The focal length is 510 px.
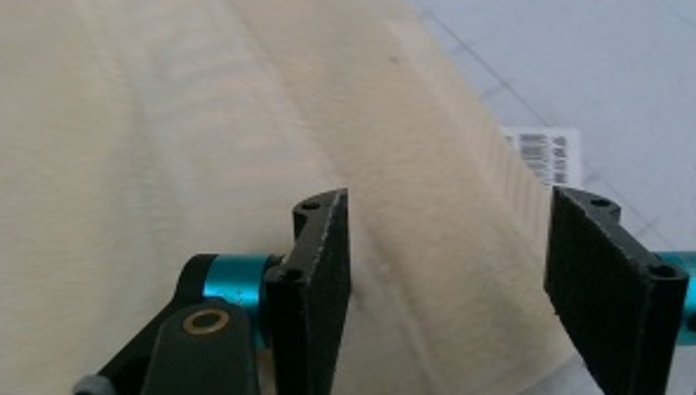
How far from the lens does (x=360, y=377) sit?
9.8cm

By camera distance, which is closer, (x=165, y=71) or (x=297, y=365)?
(x=297, y=365)

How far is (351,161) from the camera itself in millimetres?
141

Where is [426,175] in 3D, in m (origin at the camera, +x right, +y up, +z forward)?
(0.020, 0.006, 0.128)

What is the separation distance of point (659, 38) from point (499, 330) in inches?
4.28

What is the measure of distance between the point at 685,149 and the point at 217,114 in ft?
0.449

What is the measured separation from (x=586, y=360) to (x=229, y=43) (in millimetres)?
147

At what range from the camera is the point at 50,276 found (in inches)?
5.92

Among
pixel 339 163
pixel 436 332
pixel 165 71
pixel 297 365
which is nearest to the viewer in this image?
pixel 297 365

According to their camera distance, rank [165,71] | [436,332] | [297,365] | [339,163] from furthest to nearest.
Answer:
[165,71] > [339,163] > [436,332] > [297,365]

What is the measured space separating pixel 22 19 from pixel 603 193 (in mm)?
213

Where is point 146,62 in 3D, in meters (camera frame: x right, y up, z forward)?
(-0.068, 0.046, 0.181)

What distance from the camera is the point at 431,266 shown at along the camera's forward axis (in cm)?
10.7

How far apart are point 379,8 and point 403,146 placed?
5.7 cm

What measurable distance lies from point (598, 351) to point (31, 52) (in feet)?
0.681

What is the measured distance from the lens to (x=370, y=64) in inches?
6.37

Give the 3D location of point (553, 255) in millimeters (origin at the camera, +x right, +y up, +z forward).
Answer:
(39, -11, 93)

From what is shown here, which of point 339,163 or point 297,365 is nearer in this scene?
point 297,365

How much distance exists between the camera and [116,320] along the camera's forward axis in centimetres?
14.0

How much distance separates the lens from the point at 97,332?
0.458ft

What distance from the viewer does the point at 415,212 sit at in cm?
11.8

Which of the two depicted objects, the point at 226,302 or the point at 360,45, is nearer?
the point at 226,302

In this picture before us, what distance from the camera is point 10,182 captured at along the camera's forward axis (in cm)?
16.9
